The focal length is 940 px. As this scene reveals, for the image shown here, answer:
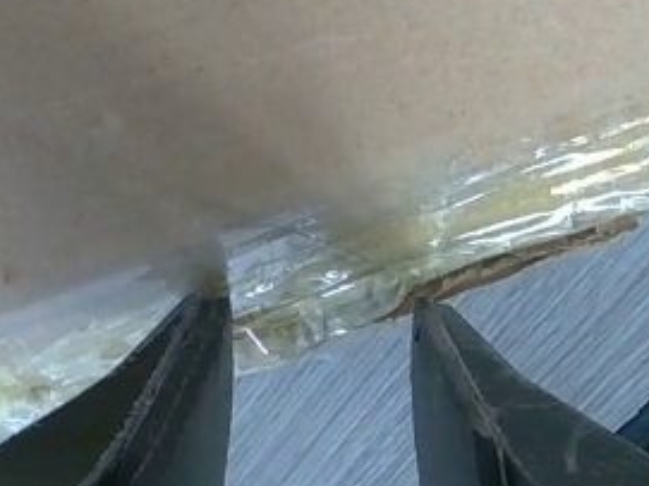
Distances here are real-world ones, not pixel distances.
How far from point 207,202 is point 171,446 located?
0.174ft

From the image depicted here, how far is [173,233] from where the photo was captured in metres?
0.14

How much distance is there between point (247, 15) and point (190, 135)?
2.0 cm

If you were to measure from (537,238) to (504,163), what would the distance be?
16 mm

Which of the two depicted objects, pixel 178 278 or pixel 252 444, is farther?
pixel 252 444

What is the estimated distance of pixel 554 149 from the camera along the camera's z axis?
14.2 cm

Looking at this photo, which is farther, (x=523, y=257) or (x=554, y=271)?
(x=554, y=271)

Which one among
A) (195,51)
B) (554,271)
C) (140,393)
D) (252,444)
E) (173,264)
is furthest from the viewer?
(252,444)

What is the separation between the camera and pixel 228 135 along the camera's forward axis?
132 millimetres

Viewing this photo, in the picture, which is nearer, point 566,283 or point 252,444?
point 566,283

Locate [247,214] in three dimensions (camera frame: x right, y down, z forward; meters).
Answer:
(-0.011, -0.004, 0.141)

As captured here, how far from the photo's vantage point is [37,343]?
15.0 centimetres

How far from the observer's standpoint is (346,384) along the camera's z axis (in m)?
0.25

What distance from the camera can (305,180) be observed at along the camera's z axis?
139 mm

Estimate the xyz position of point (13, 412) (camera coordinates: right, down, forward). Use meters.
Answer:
(-0.051, 0.028, 0.157)

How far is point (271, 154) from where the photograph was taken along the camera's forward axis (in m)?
0.14

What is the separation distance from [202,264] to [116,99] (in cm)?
3.1

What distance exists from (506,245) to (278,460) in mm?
138

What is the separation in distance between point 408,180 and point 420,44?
23 mm

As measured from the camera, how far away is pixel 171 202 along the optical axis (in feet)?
0.45

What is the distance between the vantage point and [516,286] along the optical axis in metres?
0.24

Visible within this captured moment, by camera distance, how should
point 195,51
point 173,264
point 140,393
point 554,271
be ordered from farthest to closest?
point 554,271
point 173,264
point 195,51
point 140,393

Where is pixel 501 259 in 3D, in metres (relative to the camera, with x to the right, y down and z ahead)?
(0.029, 0.003, 0.154)
